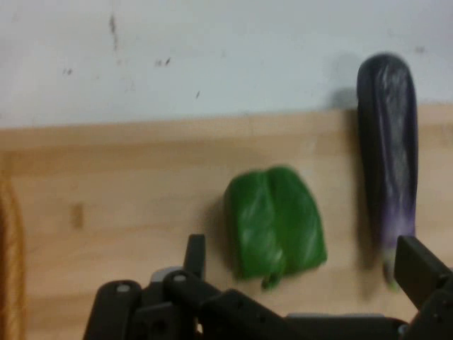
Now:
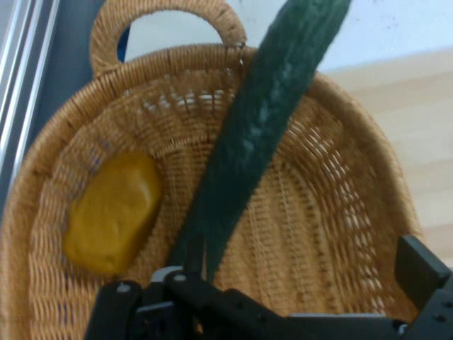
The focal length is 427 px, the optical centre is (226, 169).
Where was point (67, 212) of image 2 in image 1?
out of view
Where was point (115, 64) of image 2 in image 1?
out of view
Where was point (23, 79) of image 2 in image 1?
out of view
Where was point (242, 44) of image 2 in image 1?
out of view
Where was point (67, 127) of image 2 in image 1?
out of view
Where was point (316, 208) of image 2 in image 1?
out of view
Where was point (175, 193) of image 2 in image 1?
out of view
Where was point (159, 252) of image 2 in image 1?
out of view
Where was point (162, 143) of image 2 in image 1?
out of view
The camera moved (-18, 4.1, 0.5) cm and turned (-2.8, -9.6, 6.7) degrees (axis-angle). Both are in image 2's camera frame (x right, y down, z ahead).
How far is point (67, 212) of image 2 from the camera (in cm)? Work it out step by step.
Match in image 1: out of view, so can't triangulate
Depth ≈ 32.5 cm
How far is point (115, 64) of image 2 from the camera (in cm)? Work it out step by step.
Match in image 1: out of view, so can't triangulate
Depth ≈ 30.2 cm
